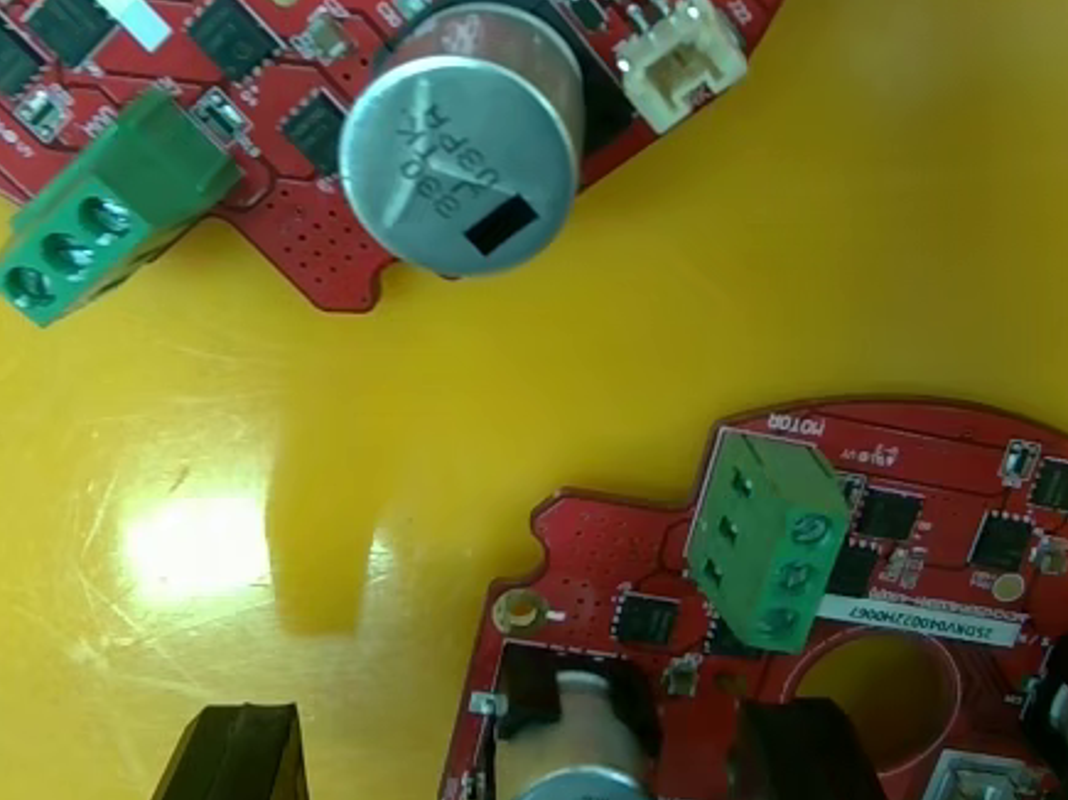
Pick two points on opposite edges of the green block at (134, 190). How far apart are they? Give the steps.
Real span: about 2.0 cm
Endpoints: (16, 304), (198, 129)
Apparent span = sqrt((198 - 16)^2 + (304 - 129)^2) = 252 px
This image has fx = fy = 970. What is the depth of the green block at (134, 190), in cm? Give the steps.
Depth = focal length * real span / apparent span = 970 * 2.0 / 252 = 7.7 cm
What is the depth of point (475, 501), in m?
0.10
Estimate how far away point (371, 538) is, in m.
0.11
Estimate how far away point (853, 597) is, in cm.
10.6
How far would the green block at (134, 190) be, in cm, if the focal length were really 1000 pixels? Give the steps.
Depth = focal length * real span / apparent span = 1000 * 2.0 / 252 = 7.9 cm
